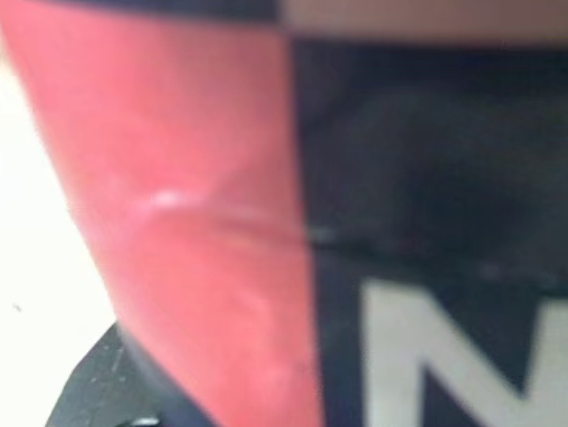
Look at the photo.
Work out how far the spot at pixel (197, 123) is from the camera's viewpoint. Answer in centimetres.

The depth is 6.3 centimetres.

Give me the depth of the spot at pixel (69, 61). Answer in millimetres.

It's 66 millimetres away.

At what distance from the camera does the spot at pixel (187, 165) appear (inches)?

Around 2.6 inches.

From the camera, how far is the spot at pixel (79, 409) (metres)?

Estimated at 0.072 metres.

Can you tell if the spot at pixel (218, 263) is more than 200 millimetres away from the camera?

no

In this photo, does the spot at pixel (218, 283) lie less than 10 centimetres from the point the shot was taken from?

yes

